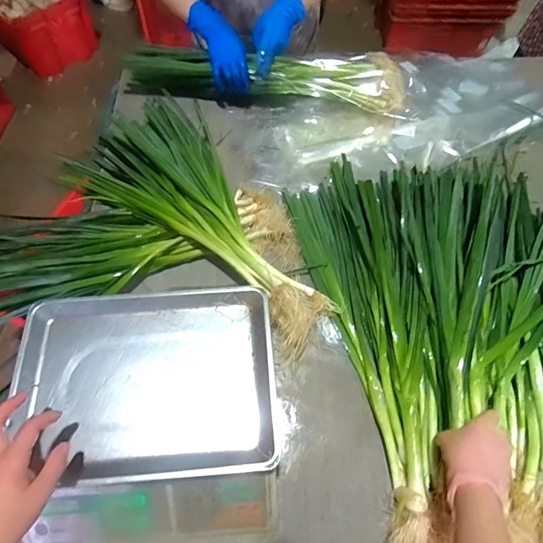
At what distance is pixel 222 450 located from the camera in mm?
487

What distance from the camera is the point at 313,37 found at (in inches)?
40.77

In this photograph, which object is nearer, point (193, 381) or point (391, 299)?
point (193, 381)

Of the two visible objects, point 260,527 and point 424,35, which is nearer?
point 260,527

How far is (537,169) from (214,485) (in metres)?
0.880

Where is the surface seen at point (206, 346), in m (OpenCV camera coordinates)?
(-0.093, 0.107, 0.559)

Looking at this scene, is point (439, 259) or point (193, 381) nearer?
point (193, 381)

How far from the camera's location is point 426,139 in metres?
0.855

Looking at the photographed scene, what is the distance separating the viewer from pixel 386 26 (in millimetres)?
2218

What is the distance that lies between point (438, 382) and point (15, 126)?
2.063m

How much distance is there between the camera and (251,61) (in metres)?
0.850

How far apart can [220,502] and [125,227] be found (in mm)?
499

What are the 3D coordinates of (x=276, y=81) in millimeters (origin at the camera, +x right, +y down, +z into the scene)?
(11, -416, 864)

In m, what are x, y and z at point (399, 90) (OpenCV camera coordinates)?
(0.272, -0.384, 0.840)

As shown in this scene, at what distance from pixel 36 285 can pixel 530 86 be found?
118.0 centimetres

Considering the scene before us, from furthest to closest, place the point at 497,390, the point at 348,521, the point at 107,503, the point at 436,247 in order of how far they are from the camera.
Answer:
1. the point at 436,247
2. the point at 497,390
3. the point at 348,521
4. the point at 107,503

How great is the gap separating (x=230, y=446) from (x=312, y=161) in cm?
58.7

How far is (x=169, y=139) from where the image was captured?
0.814m

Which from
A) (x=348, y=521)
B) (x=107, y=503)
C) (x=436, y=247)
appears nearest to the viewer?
(x=107, y=503)

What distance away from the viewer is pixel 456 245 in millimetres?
676

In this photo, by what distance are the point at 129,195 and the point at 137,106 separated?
262 mm

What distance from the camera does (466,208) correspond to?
78.0 centimetres

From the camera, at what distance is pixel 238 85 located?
2.834ft
